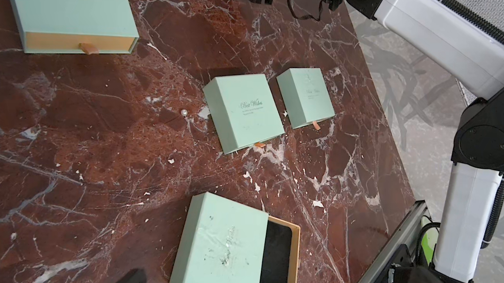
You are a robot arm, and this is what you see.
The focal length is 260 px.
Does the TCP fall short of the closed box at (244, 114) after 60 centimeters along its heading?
no
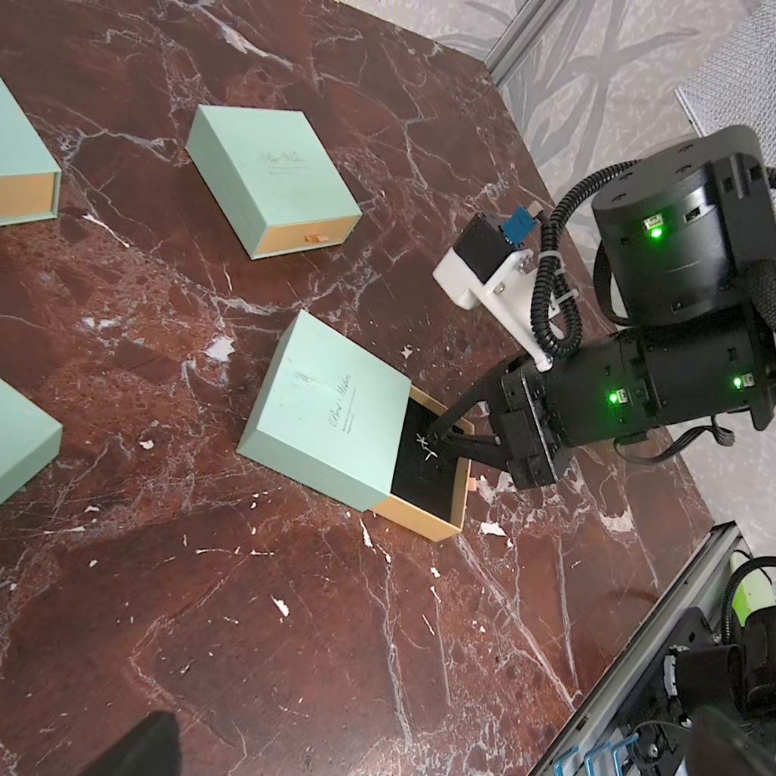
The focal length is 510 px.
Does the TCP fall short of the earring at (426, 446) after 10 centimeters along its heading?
yes
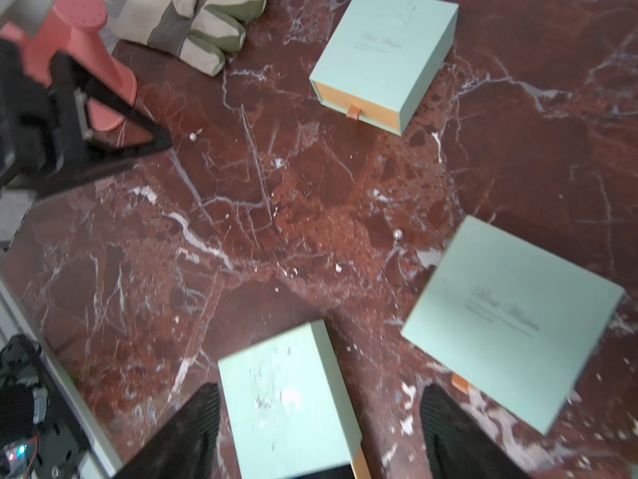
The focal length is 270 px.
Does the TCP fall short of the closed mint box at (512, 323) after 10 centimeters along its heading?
no
